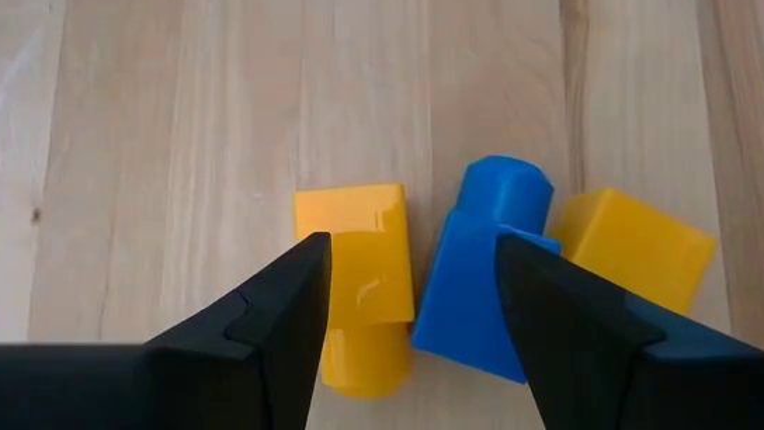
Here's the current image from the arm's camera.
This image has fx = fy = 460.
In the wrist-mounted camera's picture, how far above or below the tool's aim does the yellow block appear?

0.010 m down

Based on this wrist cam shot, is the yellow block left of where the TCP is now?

Yes

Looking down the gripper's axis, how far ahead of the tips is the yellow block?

Around 0.008 m

